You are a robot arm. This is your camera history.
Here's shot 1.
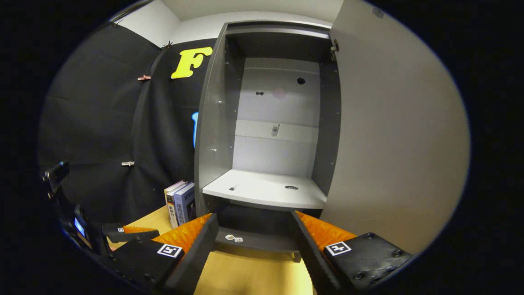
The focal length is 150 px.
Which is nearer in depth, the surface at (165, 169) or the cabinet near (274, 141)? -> The cabinet near (274, 141) is nearer.
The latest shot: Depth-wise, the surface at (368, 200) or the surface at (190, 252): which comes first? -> The surface at (190, 252), by the look of it.
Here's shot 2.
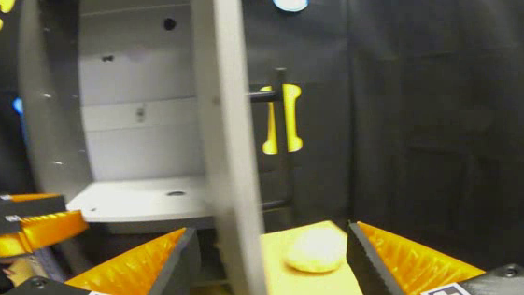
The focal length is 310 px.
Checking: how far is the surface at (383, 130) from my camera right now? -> Approximately 42.6in.
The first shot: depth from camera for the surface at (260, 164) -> Roughly 23.7in.
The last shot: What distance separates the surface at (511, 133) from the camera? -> About 24.0in.
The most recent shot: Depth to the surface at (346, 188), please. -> Approximately 47.8in.
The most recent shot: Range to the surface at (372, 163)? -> 45.0in or so.
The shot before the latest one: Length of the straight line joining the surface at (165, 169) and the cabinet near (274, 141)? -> roughly 28.0in
